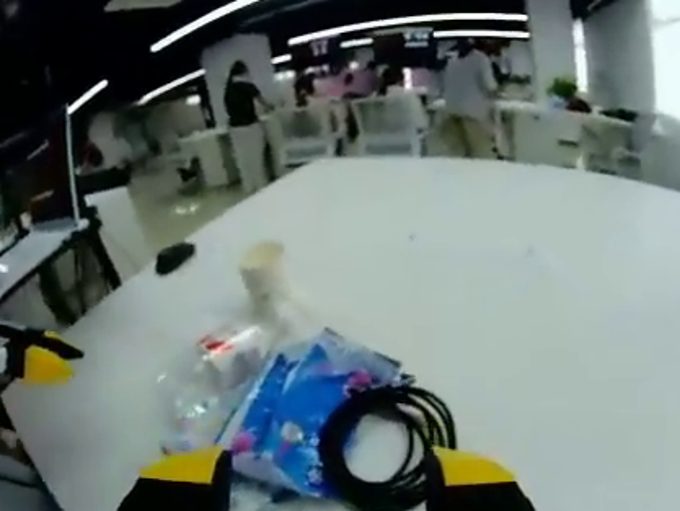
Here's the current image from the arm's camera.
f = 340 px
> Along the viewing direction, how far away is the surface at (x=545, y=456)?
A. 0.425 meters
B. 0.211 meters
B. 0.211 meters
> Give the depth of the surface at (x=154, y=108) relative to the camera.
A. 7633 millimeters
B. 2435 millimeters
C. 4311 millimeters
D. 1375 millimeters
C. 4311 millimeters
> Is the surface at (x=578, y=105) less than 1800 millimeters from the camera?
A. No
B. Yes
A. No
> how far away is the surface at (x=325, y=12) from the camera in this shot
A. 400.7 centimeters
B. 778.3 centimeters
A. 400.7 centimeters
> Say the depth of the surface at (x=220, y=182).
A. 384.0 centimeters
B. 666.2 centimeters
A. 384.0 centimeters
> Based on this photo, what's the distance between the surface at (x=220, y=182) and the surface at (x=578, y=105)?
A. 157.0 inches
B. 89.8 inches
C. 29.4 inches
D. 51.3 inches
A. 157.0 inches
